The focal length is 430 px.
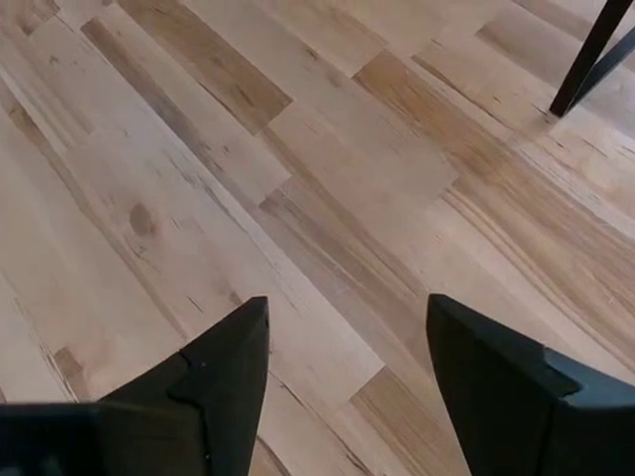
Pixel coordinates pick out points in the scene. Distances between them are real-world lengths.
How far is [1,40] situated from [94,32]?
0.366ft

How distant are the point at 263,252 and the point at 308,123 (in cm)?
11.0

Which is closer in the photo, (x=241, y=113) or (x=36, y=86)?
(x=241, y=113)

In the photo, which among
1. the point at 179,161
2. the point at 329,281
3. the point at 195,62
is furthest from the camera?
the point at 195,62

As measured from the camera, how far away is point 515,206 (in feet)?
0.963

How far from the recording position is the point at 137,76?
0.391m

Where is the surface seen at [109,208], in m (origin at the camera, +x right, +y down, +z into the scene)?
(-0.171, -0.024, 0.349)

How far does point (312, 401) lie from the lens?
274mm

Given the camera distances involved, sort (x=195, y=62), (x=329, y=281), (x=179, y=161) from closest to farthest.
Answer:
(x=329, y=281) → (x=179, y=161) → (x=195, y=62)

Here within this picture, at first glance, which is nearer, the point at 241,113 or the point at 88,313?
the point at 88,313

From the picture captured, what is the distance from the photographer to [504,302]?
0.274 meters

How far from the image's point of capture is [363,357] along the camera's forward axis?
278 mm

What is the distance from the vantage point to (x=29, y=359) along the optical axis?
31.7cm

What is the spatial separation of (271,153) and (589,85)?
23.9cm

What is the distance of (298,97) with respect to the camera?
13.88 inches

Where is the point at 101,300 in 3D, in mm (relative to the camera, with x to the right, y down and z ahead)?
(-164, 47, 323)

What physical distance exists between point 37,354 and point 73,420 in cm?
34.9

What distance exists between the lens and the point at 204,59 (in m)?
0.384

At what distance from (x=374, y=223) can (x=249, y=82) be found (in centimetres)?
16.8

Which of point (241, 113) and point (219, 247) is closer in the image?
point (219, 247)

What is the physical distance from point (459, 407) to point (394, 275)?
0.674 feet

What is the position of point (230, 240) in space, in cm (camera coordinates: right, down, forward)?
(-6.5, 0.2, 32.1)

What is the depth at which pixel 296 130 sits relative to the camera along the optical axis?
0.342m
